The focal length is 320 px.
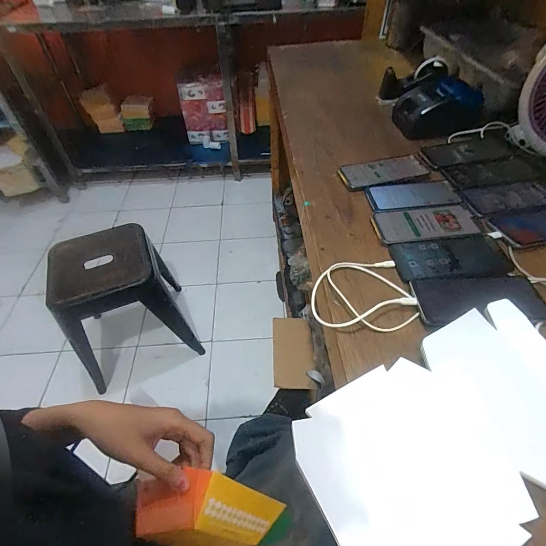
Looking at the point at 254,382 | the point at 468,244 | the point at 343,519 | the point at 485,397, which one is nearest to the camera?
the point at 343,519

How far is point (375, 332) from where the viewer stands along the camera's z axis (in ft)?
1.39

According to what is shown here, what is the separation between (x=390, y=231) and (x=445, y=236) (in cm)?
8.5

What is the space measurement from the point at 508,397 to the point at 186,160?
189.2 centimetres

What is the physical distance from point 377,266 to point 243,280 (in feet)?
3.31

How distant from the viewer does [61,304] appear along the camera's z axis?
876mm

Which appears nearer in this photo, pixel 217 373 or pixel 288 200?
pixel 217 373

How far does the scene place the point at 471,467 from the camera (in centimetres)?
31.6

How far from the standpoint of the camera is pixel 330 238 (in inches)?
21.28

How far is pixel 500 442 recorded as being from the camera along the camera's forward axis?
0.32m

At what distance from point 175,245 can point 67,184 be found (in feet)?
2.32

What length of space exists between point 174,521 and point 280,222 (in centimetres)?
129.5

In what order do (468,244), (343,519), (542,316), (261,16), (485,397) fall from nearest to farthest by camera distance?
1. (343,519)
2. (485,397)
3. (542,316)
4. (468,244)
5. (261,16)

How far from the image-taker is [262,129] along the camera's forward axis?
197.1 centimetres

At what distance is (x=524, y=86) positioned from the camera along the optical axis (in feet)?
2.08

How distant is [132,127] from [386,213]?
1889mm

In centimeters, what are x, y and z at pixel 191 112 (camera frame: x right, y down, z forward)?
(-46.0, -90.8, 182.8)

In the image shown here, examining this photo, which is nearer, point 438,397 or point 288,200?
point 438,397

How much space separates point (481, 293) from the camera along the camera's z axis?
42.6 centimetres

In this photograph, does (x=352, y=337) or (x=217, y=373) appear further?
(x=217, y=373)

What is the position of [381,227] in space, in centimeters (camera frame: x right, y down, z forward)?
(18.3, -7.7, 54.4)

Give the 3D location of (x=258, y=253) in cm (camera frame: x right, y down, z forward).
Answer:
(-6.9, -9.5, 155.4)

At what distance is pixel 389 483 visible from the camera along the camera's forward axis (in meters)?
0.32
